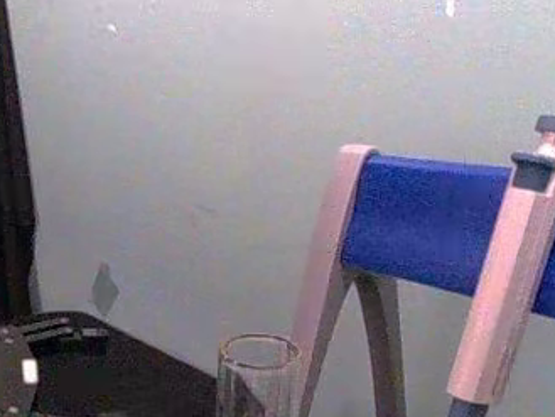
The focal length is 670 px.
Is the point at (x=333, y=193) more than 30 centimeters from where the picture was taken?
yes
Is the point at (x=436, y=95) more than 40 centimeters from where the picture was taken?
yes
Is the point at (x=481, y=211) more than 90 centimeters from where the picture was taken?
no
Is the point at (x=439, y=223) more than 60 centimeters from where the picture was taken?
no
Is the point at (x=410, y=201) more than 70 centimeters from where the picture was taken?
no
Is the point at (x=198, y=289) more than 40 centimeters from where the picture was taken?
yes
